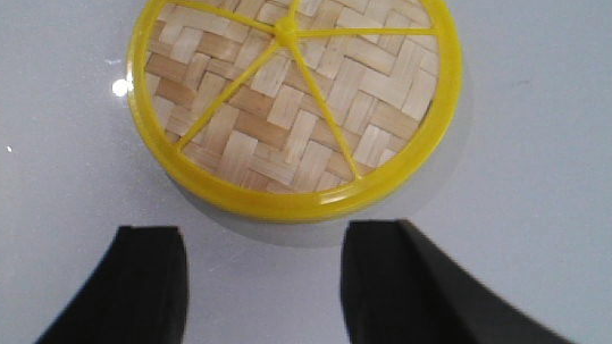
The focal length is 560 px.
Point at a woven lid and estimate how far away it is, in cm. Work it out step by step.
Location: (294, 55)
Edges: (128, 72), (460, 72)
Apparent span = 460 − 128 = 332 px
True span ≈ 21.9 cm
Depth = focal length × true span / apparent span = 560 × 21.9 / 332 = 36.9 cm
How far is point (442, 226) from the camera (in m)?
0.34
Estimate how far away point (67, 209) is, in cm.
36.5
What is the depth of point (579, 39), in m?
0.39
